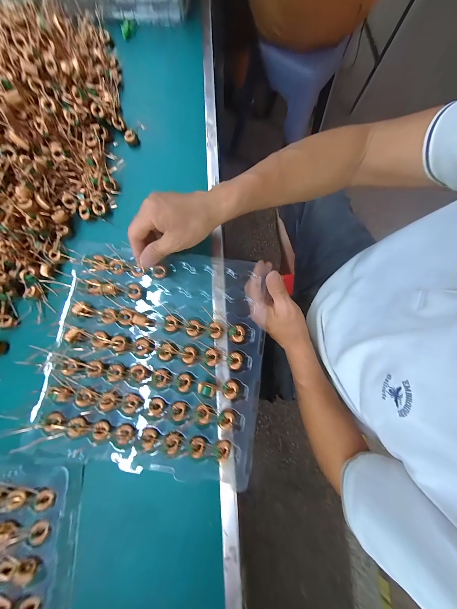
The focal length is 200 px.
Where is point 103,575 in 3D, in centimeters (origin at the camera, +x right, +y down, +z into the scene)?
(-23.3, 50.7, 38.1)

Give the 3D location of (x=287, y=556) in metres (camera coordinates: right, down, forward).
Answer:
(0.246, 1.056, 0.853)

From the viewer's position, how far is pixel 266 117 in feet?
3.64

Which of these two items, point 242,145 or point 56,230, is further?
point 242,145

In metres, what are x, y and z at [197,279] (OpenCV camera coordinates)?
(-0.047, -0.038, 0.309)

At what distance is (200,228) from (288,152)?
15.2cm

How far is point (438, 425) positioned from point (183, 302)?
295 mm

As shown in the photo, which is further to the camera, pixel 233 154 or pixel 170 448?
pixel 233 154

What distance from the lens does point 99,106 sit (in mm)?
330

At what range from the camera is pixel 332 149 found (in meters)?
0.26

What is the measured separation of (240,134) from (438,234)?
1.28 metres

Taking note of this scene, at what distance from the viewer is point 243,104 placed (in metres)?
1.06

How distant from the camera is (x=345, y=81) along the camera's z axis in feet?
3.73

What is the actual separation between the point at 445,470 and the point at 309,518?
1.23 m

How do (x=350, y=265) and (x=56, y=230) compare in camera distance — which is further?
(x=350, y=265)

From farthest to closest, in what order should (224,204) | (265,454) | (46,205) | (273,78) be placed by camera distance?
(265,454) → (273,78) → (46,205) → (224,204)

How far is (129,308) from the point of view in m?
0.29

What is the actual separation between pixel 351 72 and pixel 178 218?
5.326 feet

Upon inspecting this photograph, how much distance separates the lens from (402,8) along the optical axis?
0.95 metres

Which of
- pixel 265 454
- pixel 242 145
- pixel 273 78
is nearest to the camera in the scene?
pixel 273 78

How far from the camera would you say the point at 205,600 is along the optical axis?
401 mm

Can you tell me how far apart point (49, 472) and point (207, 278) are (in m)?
0.32

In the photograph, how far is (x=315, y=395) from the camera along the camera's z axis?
0.30 meters
